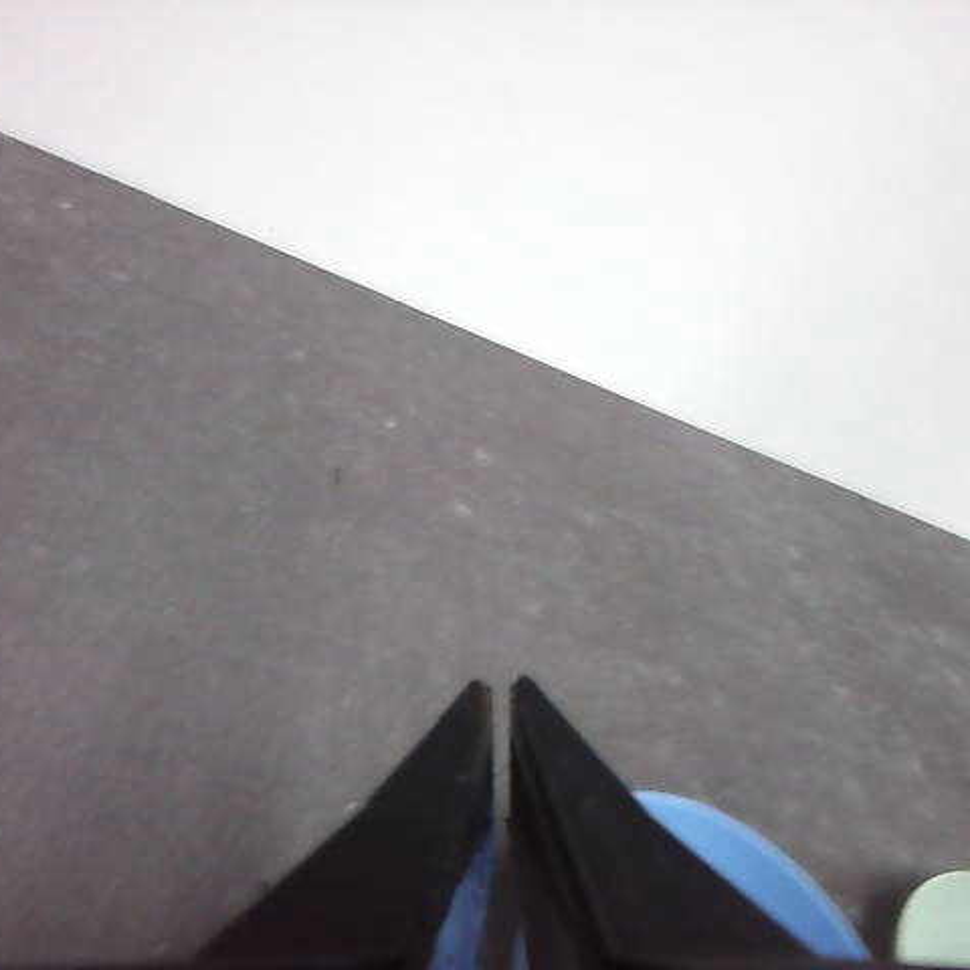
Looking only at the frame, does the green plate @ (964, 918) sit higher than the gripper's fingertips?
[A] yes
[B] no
[B]
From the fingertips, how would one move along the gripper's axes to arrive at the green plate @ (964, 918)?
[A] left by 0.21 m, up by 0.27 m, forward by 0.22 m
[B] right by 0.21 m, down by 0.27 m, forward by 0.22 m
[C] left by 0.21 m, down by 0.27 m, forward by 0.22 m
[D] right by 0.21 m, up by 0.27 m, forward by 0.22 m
[B]
